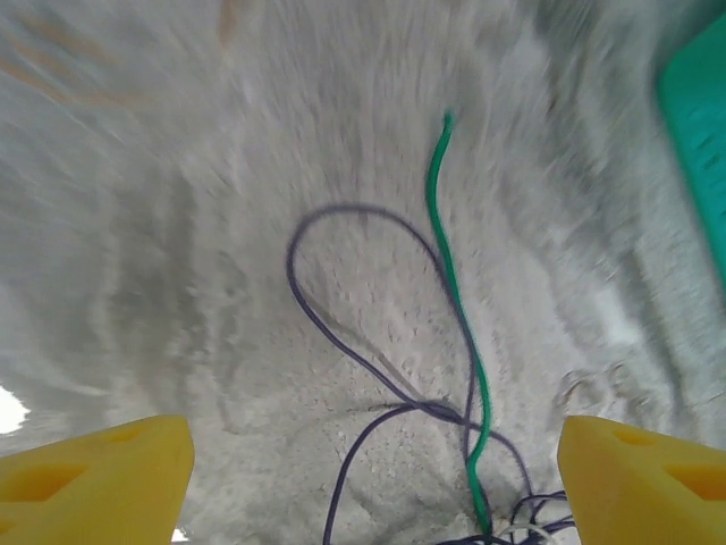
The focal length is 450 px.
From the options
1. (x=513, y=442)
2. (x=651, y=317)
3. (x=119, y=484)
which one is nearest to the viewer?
(x=119, y=484)

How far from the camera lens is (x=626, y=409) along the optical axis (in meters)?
0.197

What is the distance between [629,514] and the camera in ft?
0.228

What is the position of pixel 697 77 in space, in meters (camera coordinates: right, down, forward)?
(0.119, -0.071, 0.159)

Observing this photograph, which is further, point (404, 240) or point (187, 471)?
point (404, 240)

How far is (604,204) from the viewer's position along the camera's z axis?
0.578 ft

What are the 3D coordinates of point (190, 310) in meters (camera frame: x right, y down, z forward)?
(-0.049, 0.010, 0.121)

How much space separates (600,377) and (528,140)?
0.105 m

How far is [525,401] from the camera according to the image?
0.565ft

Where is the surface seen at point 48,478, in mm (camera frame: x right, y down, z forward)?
(-53, 34, 72)

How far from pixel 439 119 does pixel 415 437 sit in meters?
0.107

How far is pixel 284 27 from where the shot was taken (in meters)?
0.121

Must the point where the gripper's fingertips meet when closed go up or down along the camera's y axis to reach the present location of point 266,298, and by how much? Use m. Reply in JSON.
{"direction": "up", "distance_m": 0.028}

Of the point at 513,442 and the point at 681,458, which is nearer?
the point at 681,458

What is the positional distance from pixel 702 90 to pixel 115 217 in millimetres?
195

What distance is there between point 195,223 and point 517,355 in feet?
0.401

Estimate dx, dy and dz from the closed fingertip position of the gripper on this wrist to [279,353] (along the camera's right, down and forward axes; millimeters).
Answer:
(-28, -11, 39)

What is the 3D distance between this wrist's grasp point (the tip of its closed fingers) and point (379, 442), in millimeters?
60

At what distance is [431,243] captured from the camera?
0.147 m

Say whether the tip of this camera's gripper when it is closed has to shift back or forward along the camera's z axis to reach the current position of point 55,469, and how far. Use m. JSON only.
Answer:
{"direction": "back", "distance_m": 0.021}

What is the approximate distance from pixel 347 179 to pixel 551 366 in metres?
0.110

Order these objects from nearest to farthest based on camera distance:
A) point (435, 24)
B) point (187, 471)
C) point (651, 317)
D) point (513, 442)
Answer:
point (187, 471)
point (435, 24)
point (513, 442)
point (651, 317)

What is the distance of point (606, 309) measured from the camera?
184 mm

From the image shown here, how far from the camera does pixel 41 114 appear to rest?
0.103 metres

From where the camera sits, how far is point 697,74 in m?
0.160

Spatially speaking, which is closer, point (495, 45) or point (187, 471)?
point (187, 471)

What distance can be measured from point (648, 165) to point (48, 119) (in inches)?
8.18
